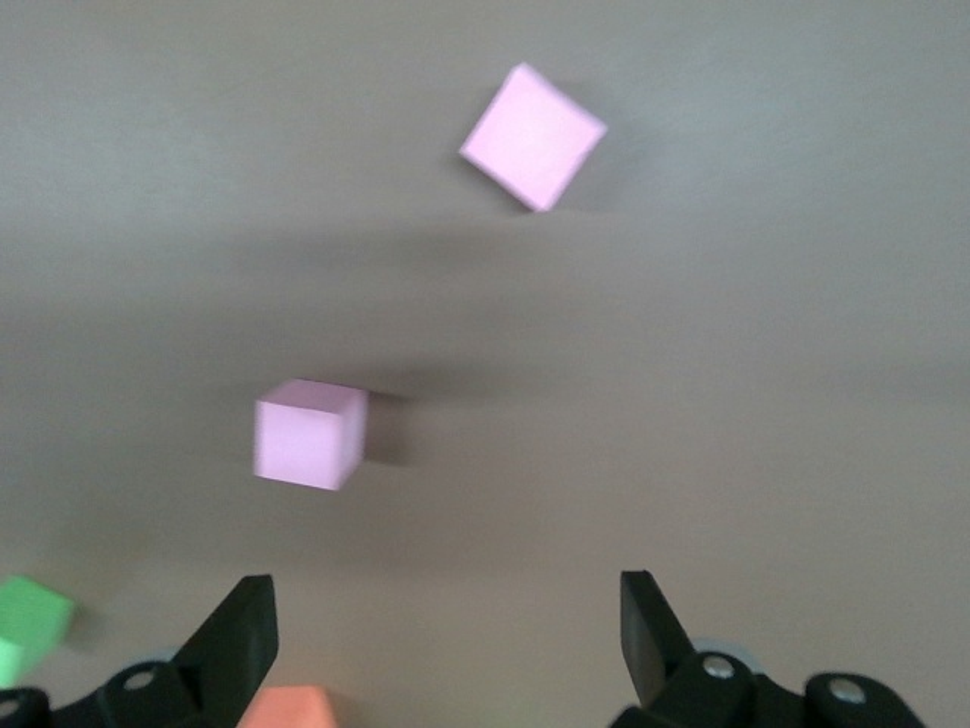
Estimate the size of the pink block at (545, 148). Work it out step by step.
True size ≈ 6.6 cm
Opposite edges: (490, 107), (576, 172)
Apparent size = √((576 − 490)² + (172 − 107)²) = 108 px
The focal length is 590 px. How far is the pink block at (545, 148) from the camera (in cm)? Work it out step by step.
Distance from the camera = focal length × true size ÷ apparent size = 590 × 6.6 ÷ 108 = 36.1 cm
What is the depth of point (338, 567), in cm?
53.4
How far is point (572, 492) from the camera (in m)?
0.479
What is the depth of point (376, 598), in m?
0.540
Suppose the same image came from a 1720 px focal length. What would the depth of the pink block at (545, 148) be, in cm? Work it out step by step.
Distance from the camera = focal length × true size ÷ apparent size = 1720 × 6.6 ÷ 108 = 105.1 cm
